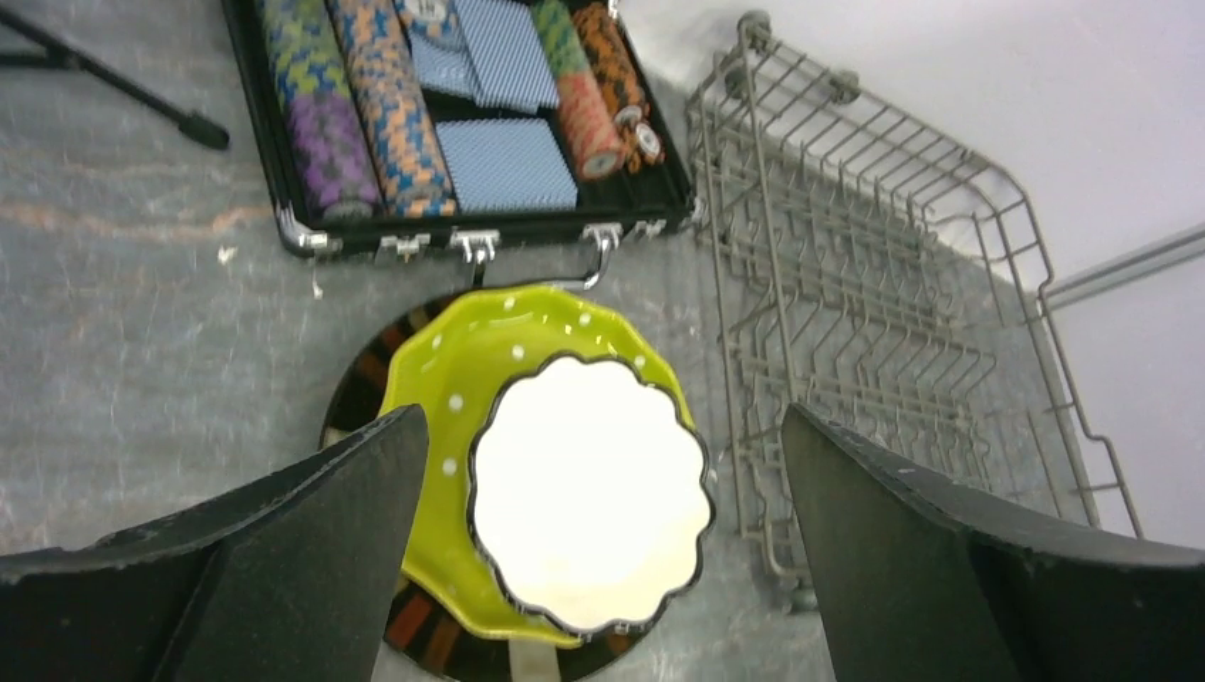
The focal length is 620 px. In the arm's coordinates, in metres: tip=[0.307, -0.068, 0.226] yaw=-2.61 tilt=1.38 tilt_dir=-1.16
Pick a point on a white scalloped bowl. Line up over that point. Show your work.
White scalloped bowl: pixel (591, 512)
Going straight down, the gripper lands at: (394, 542)
Offset right in the picture ≈ 0.087 m
Offset up in the picture ≈ 0.014 m
Picture right, in the arm's axes = (cos(yaw), sin(yaw)) = (cos(-2.61), sin(-2.61)) = (-0.862, -0.507)
Picture up, in the arm's axes = (-sin(yaw), cos(yaw)) = (0.507, -0.862)
Move = offset right × picture right + offset up × picture up = 0.087 × (-0.862, -0.507) + 0.014 × (0.507, -0.862) = (-0.068, -0.056) m
Goal = tip + move = (0.307, -0.068) + (-0.068, -0.056) = (0.239, -0.124) m
Distance to move = √((-0.068)² + (-0.056)²) = 0.088 m
Lined up to begin with (within 0.02 m)? 0.088 ≥ 0.02, so no
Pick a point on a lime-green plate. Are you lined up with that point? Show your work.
Lime-green plate: pixel (503, 327)
Going straight down, the gripper lands at: (394, 542)
Offset right in the picture ≈ 0.038 m
Offset up in the picture ≈ 0.119 m
Picture right, in the arm's axes = (cos(yaw), sin(yaw)) = (cos(-2.61), sin(-2.61)) = (-0.862, -0.507)
Picture up, in the arm's axes = (-sin(yaw), cos(yaw)) = (0.507, -0.862)
Move = offset right × picture right + offset up × picture up = 0.038 × (-0.862, -0.507) + 0.119 × (0.507, -0.862) = (0.028, -0.122) m
Goal = tip + move = (0.307, -0.068) + (0.028, -0.122) = (0.335, -0.190) m
Distance to move = √(0.028² + (-0.122)²) = 0.125 m
Lined up (within 0.02 m)? 0.125 ≥ 0.02, so no
